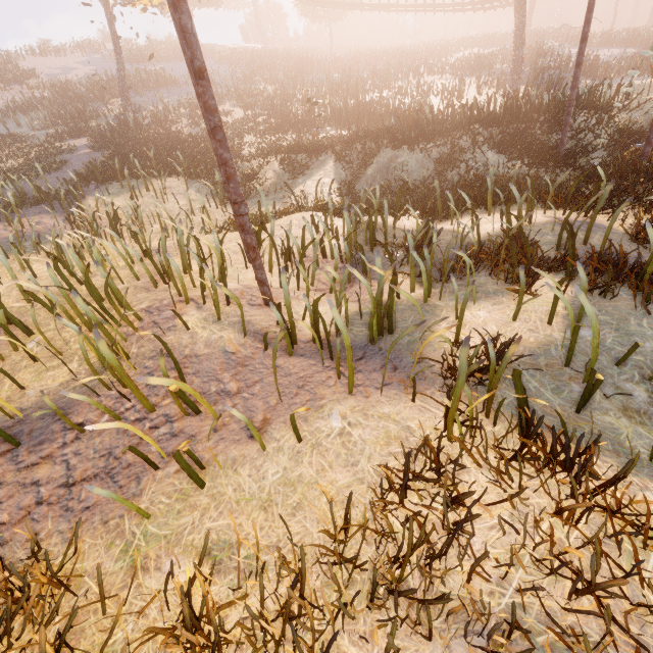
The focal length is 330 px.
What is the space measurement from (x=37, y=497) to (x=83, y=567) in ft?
3.13

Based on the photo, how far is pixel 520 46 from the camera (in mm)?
18609

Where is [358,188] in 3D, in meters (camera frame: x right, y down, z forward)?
(1.16, -4.98, 11.76)

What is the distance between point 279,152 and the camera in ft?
43.0

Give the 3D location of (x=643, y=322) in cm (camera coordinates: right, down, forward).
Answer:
(367, -4, 379)

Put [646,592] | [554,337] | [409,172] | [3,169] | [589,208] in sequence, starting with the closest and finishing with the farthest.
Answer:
1. [646,592]
2. [554,337]
3. [589,208]
4. [409,172]
5. [3,169]

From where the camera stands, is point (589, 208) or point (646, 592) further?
point (589, 208)

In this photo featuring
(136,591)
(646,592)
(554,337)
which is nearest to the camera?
(646,592)

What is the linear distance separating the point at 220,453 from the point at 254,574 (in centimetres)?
113

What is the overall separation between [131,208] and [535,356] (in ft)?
39.4

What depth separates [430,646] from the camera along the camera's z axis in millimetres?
1845

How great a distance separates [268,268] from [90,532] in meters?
4.68

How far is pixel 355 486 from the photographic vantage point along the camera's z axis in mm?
2820

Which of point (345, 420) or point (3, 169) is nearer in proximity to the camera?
point (345, 420)

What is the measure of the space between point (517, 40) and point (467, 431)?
25.2 m

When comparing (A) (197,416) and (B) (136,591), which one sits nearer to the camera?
(B) (136,591)

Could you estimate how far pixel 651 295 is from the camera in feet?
13.0

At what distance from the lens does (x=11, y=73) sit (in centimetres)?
3180

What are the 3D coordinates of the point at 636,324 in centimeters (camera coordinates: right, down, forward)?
(358, -2, 378)

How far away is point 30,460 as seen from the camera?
3.36 metres

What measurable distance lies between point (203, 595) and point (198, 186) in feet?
43.9

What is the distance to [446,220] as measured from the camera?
8.39 metres

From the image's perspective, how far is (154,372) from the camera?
3953 mm
